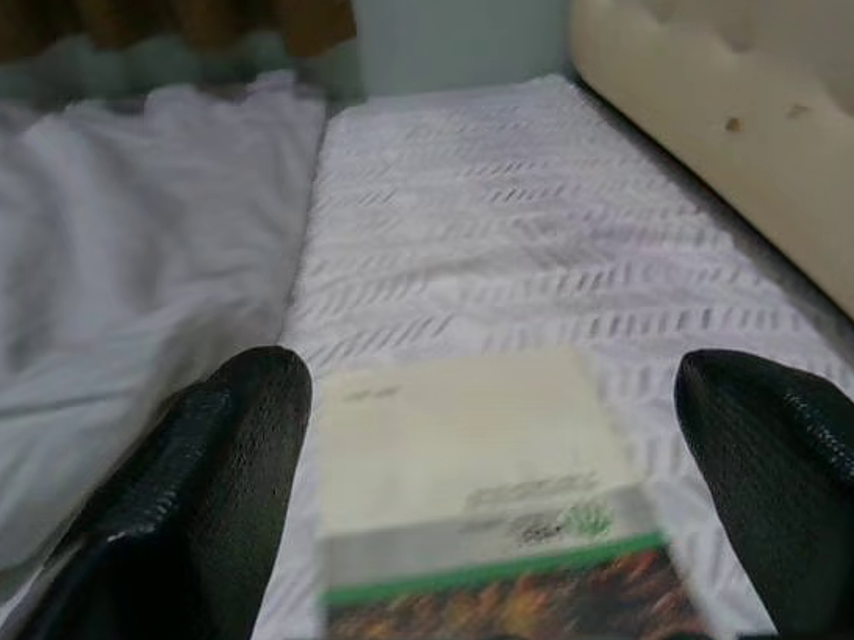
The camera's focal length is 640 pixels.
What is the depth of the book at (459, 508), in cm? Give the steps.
Actual size ≈ 19.7 cm
Edge pixels: (321, 519), (643, 494)
Size in the image = √((643 − 321)² + (519 − 494)²) = 323 px
Distance from the camera = focal length × actual size ÷ size in the image = 640 × 19.7 ÷ 323 = 39.0 cm
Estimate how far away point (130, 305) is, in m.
0.547
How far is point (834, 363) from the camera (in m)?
0.469
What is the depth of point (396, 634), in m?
0.333
